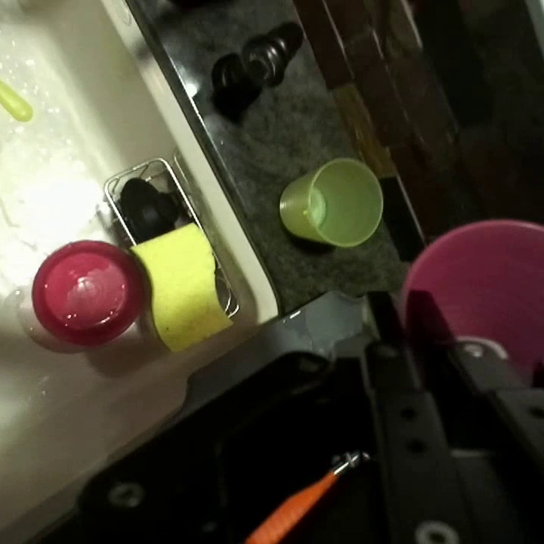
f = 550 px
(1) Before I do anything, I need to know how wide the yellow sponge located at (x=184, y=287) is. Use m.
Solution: 0.069 m.
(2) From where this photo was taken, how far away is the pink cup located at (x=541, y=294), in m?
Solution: 0.179 m.
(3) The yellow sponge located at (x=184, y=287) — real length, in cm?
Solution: 11.5 cm.
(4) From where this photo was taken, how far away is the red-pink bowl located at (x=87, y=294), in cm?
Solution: 65.5 cm.
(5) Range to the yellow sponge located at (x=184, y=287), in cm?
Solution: 55.9 cm.
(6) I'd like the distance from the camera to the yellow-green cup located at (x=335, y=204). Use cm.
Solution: 52.3 cm.
